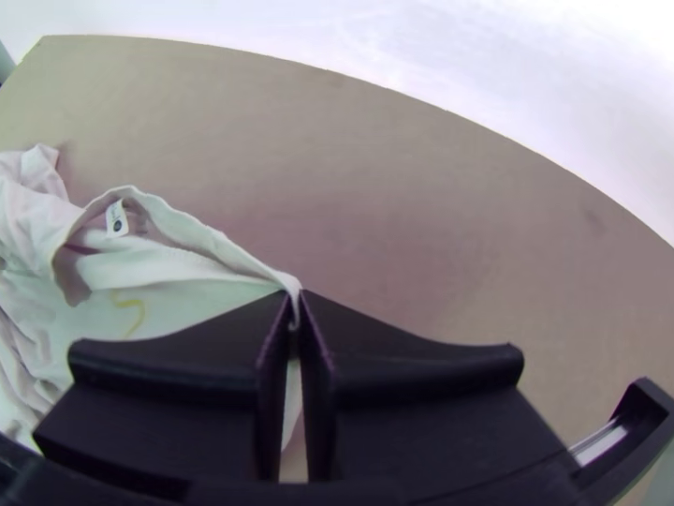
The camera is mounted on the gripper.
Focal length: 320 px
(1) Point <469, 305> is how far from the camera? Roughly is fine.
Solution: It's about 23cm away.
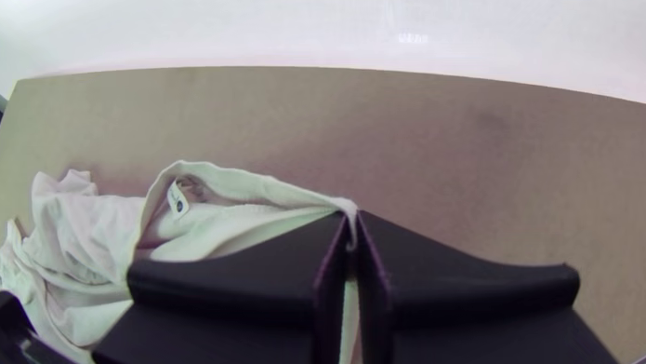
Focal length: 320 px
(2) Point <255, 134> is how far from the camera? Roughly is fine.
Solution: It's about 27cm away.
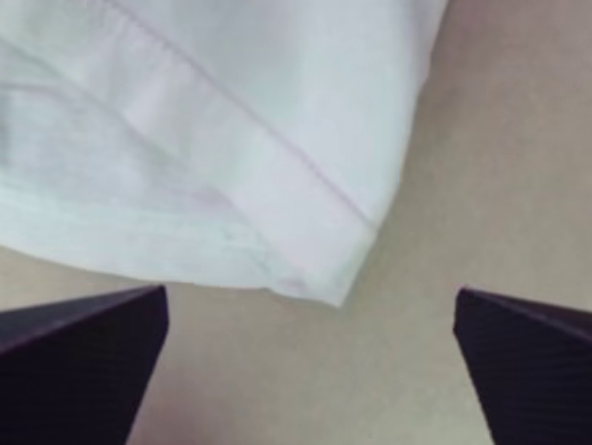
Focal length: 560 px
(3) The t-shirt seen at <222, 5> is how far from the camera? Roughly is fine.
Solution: It's about 12cm away.
